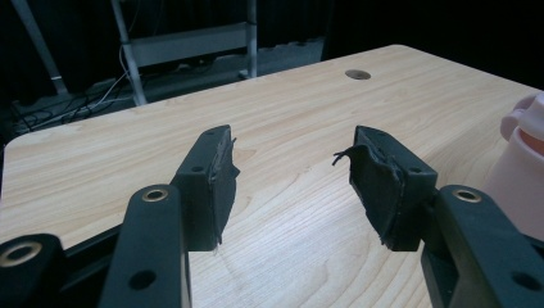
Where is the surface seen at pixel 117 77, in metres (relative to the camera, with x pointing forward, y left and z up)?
(1.859, 1.032, 0.510)

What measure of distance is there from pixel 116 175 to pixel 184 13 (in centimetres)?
183.6

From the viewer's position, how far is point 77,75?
171.5 cm

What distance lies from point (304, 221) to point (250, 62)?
5.681ft

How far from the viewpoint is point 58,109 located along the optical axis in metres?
1.621

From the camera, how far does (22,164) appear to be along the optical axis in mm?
306

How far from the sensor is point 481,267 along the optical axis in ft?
0.168

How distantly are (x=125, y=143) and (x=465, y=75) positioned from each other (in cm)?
63.2

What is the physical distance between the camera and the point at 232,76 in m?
2.008

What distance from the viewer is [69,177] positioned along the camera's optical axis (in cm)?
29.2

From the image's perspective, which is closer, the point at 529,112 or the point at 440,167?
the point at 529,112

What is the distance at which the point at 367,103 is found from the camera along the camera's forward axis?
44.8 centimetres

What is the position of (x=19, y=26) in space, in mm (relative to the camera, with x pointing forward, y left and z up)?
(1498, 1359, 689)

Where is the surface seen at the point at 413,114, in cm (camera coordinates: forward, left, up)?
(42.4, -21.9, 5.9)

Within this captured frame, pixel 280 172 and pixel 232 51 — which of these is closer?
pixel 280 172

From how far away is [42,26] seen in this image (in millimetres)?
1509

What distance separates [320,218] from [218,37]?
5.382 ft

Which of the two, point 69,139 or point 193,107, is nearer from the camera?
point 69,139

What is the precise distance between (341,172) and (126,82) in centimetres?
192.3

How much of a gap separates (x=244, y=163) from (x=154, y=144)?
118 millimetres

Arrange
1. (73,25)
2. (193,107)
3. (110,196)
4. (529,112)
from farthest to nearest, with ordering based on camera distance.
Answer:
(73,25) > (193,107) > (110,196) > (529,112)

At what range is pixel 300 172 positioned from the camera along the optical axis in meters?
0.313

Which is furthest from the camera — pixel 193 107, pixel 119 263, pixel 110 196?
pixel 193 107
